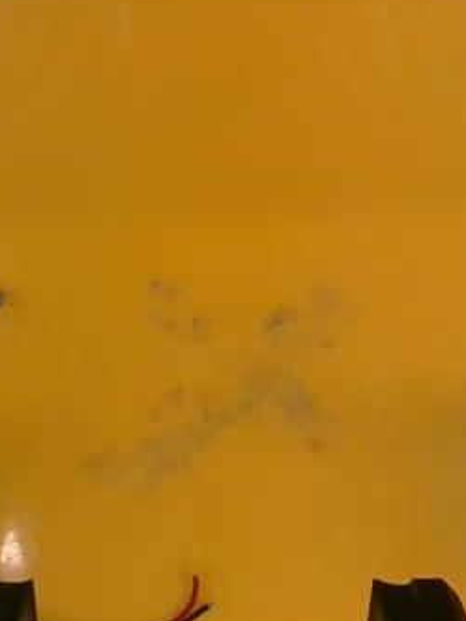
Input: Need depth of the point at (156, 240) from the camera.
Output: approximately 21.3 cm
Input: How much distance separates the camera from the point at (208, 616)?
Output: approximately 25.8 cm
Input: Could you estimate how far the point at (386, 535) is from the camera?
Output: approximately 24.9 cm
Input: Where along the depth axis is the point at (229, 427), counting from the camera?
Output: approximately 23.4 cm
